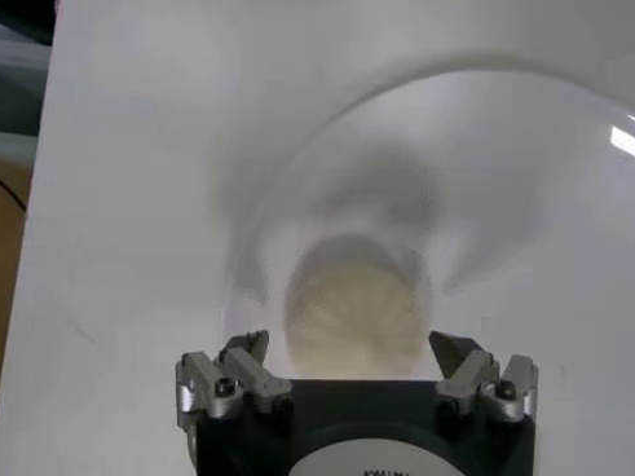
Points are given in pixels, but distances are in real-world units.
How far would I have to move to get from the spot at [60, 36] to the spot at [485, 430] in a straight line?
0.325 metres
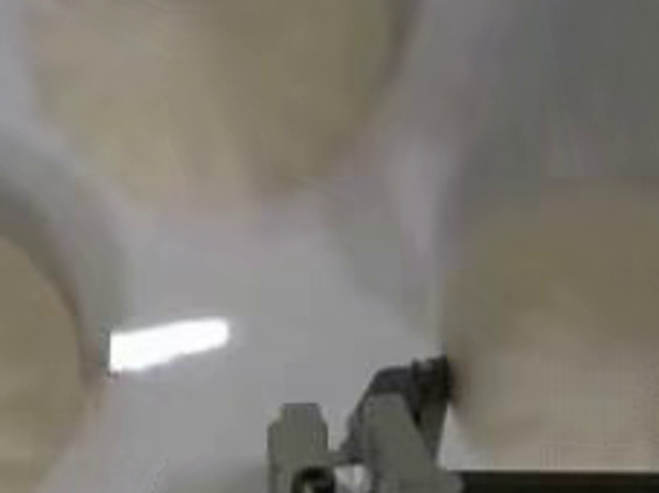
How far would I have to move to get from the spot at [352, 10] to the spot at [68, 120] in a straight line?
0.071 metres
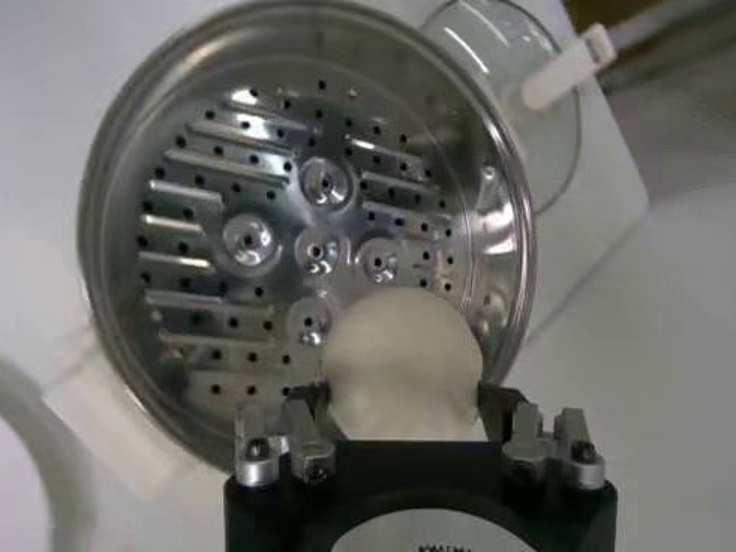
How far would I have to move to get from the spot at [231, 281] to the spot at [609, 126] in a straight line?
0.644 metres
